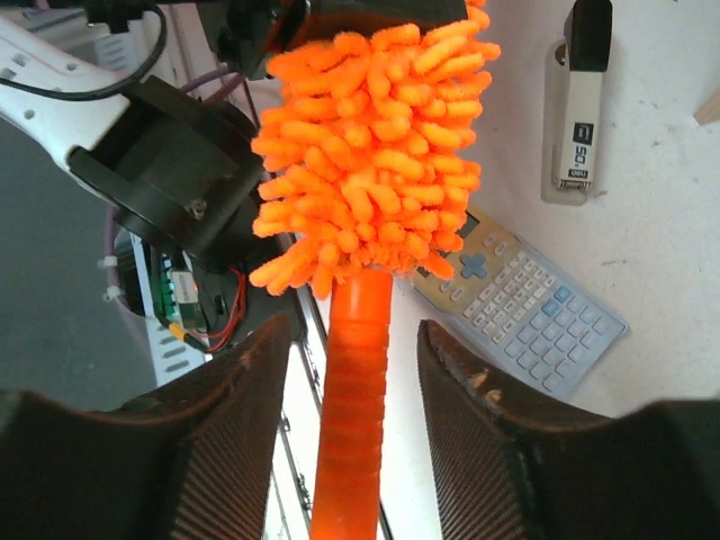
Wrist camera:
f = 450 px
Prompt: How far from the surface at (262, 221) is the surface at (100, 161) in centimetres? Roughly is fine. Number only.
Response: 12

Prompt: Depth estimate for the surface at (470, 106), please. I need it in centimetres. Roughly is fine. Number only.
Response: 17

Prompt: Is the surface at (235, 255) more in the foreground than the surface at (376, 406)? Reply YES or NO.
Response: NO

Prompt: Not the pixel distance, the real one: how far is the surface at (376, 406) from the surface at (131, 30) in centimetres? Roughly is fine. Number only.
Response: 46

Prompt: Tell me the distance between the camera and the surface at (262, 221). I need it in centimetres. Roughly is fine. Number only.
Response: 16

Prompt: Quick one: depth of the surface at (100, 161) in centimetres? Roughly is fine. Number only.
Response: 23

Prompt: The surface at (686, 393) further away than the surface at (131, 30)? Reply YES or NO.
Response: NO

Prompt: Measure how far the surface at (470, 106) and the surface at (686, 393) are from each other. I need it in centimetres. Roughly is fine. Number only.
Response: 26

